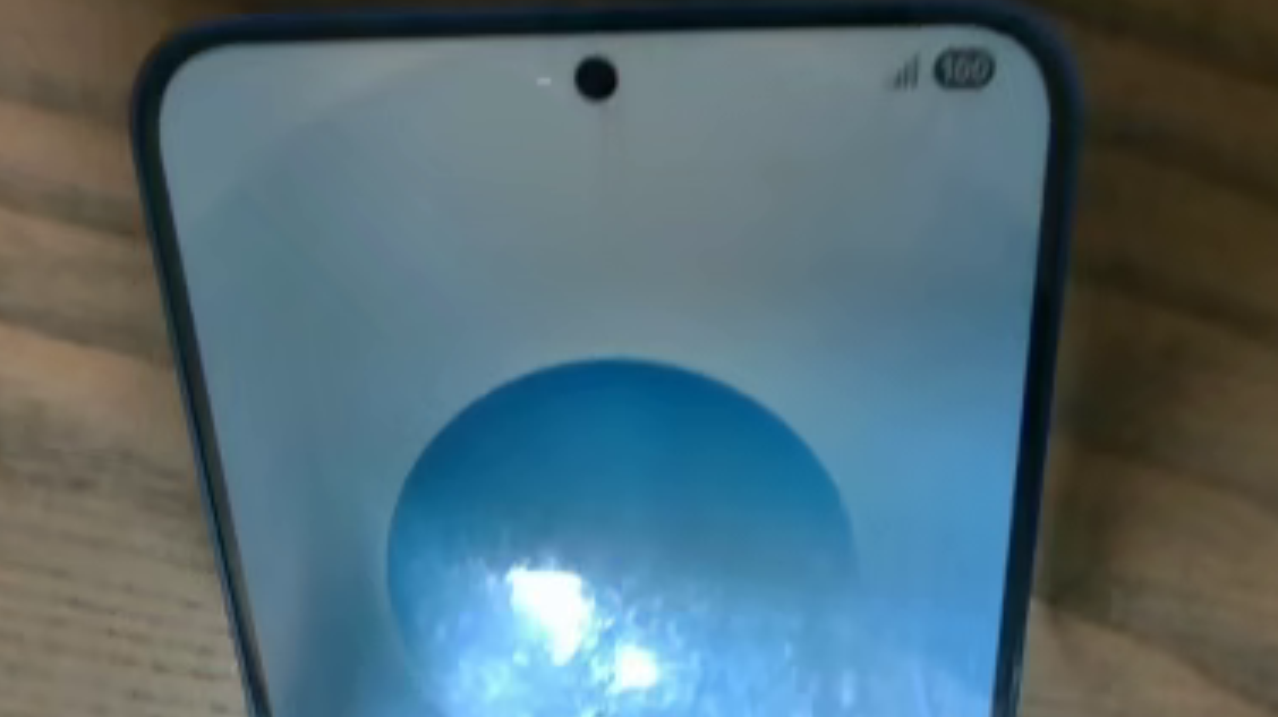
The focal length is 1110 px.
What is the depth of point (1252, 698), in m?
0.117
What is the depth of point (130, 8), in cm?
9.1
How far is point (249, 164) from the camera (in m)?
0.087
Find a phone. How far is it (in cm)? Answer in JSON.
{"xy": [613, 263], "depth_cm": 9.0}
